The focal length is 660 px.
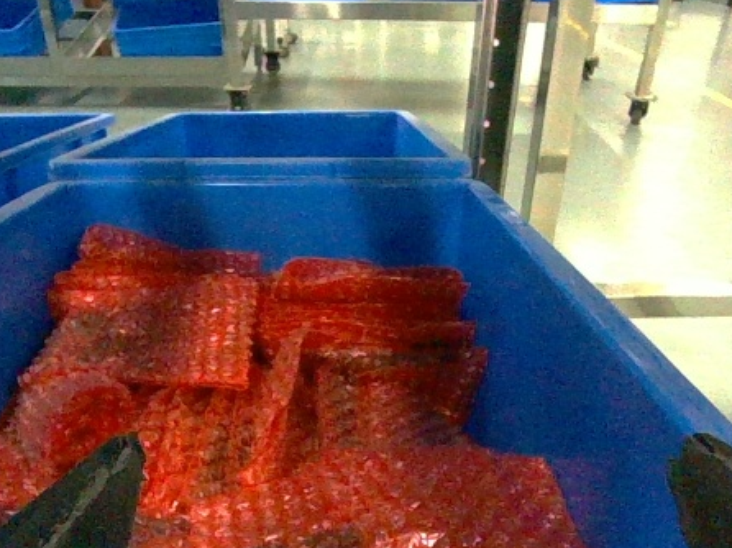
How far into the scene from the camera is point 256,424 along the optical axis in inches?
13.25

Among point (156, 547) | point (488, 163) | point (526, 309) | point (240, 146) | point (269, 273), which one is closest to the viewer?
point (156, 547)

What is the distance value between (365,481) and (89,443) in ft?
0.48

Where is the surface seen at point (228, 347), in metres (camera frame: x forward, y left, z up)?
(0.398, 0.084, -0.045)

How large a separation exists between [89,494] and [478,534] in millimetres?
196

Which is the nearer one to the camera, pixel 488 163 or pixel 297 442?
pixel 297 442

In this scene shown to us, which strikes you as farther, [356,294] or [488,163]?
[488,163]

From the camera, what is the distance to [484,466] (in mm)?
288

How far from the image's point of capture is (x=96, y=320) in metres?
0.43

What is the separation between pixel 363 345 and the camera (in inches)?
17.34

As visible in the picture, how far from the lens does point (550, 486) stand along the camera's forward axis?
0.29m

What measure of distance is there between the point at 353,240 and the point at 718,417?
36.9 cm

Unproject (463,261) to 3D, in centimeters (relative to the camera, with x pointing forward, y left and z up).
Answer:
(51.8, -7.6, 0.9)

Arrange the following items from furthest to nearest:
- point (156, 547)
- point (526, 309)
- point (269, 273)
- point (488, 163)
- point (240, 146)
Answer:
1. point (240, 146)
2. point (488, 163)
3. point (269, 273)
4. point (526, 309)
5. point (156, 547)

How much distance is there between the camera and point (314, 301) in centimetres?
45.7

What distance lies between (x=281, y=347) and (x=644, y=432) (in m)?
0.24

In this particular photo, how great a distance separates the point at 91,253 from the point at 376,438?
0.27 m

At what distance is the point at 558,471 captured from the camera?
293 mm

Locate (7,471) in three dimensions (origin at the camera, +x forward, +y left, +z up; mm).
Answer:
(277, 156, -86)

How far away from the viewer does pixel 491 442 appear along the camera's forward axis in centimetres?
40.4

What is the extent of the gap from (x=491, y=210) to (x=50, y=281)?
0.32 metres

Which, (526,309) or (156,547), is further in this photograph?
(526,309)

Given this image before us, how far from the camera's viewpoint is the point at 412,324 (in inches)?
17.84
